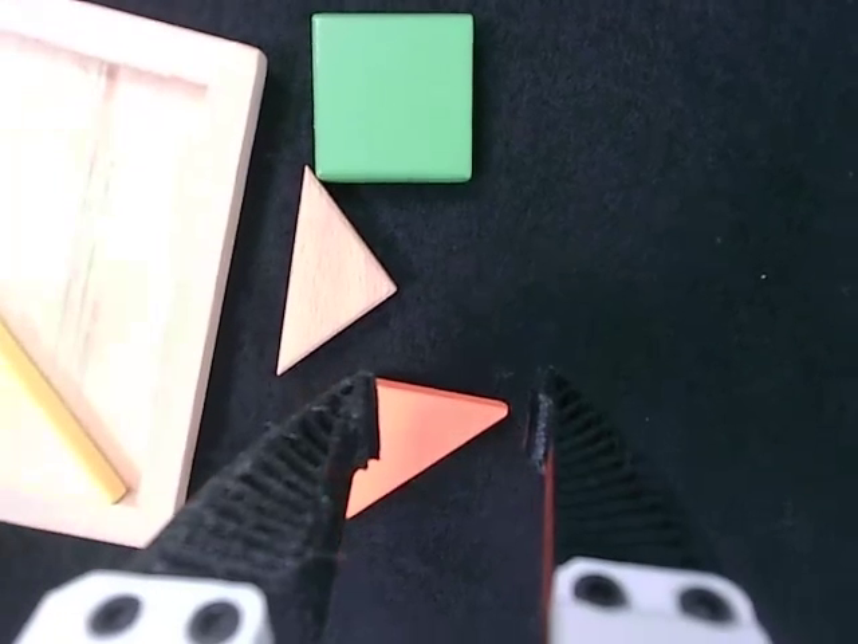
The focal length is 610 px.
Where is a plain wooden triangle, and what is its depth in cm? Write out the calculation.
Pixel: (329, 275)
Edges: (289, 269), (394, 284)
Size in the image = √((394 − 289)² + (284 − 269)²) = 106 px
Actual size ≈ 2.5 cm
Depth = focal length × actual size / size in the image = 610 × 2.5 / 106 = 14.4 cm
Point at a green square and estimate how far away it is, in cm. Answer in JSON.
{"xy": [393, 98], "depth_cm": 13.8}
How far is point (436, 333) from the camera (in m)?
0.154
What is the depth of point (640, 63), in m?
0.148
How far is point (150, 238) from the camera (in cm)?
14.5
